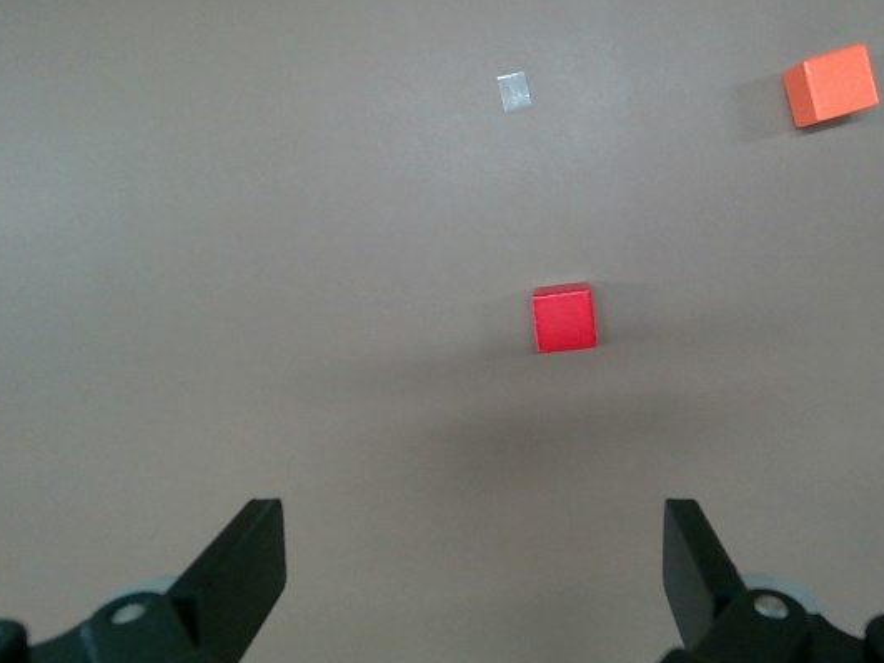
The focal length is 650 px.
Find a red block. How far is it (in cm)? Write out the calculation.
Position in the image: (565, 322)
Edge pixels: (560, 284), (567, 351)
Size in pixels = √((567 − 560)² + (351 − 284)²) = 67 px
Actual size ≈ 5.5 cm
Distance = focal length × actual size / size in pixels = 650 × 5.5 / 67 = 53.4 cm
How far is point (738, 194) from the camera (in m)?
0.554
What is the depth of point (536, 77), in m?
0.553
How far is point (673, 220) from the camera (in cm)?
56.0
